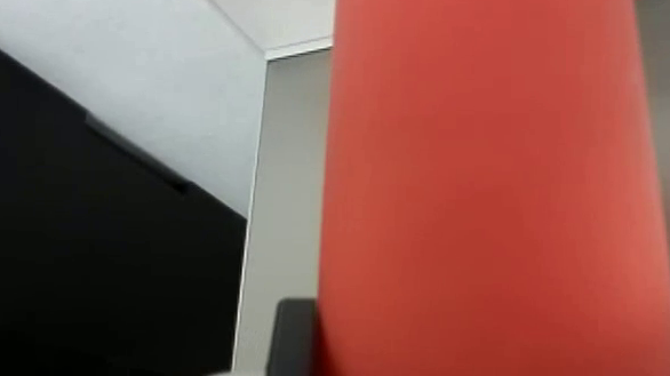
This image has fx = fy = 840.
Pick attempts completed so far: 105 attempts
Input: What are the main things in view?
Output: A large smooth red object, a black panel, grey and white surfaces, and a small dark part
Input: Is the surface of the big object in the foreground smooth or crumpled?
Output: Smooth
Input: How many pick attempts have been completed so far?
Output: So far, 105 attempts have been completed.
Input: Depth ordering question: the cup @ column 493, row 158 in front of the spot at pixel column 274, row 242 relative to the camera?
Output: yes
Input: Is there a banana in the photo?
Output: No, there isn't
